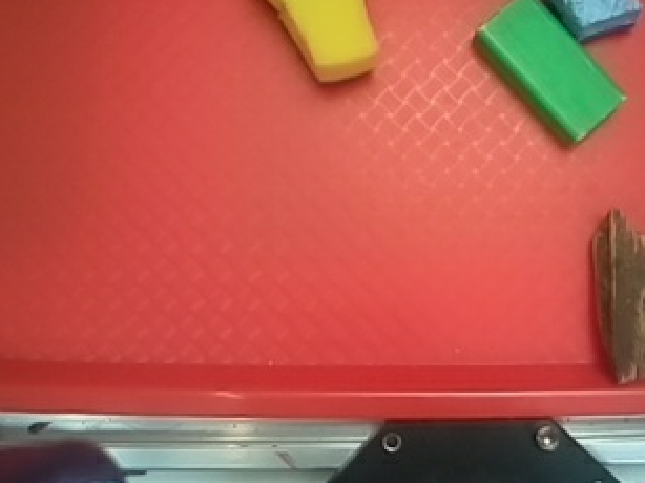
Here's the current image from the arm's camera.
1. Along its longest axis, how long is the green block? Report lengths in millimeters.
61
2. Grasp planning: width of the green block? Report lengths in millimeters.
31
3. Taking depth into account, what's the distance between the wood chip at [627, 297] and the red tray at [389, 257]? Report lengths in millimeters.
95
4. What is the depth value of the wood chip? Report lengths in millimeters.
269
